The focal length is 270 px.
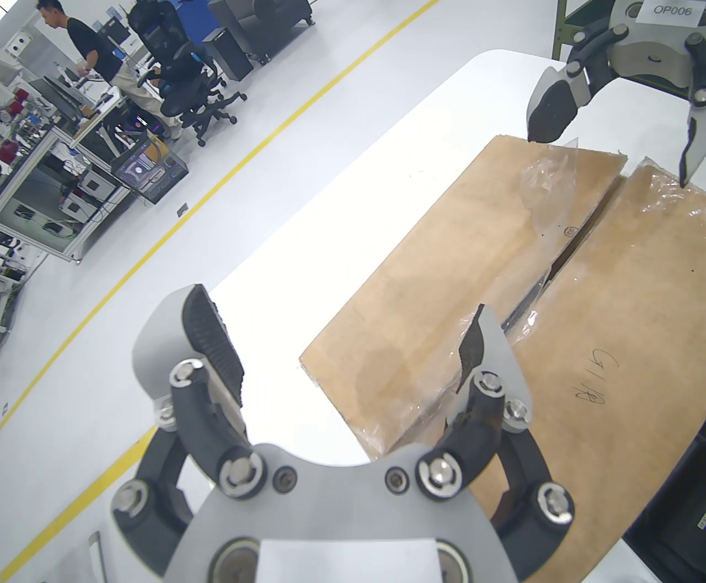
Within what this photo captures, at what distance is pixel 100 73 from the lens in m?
2.42

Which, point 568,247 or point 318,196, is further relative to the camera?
point 318,196

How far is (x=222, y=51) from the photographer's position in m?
2.73

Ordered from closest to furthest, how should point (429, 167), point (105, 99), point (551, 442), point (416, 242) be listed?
point (551, 442), point (416, 242), point (429, 167), point (105, 99)

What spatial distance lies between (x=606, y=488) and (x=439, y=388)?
108 millimetres

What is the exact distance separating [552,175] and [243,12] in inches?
147.13

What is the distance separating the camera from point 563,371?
6.52 inches

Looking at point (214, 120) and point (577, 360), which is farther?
point (214, 120)

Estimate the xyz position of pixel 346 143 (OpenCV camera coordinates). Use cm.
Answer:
(2.3, -95.8, 165.9)

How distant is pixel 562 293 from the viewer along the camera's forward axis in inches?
7.19

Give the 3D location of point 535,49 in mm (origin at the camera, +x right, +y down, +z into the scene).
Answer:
(1095, -1387, 1355)

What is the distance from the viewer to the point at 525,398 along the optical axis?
0.08m

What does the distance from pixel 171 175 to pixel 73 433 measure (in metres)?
2.22

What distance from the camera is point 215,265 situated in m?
1.69

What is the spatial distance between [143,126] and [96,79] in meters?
0.62

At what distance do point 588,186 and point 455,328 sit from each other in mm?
158

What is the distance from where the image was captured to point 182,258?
6.193ft

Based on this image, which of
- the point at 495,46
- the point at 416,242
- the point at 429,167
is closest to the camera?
the point at 416,242

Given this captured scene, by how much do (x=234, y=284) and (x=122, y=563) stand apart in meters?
1.62

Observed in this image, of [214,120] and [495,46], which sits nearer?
[495,46]

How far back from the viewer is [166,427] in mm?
78

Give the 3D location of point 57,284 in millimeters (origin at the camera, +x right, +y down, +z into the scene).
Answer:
(-3282, -117, 2815)

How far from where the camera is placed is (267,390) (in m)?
0.45
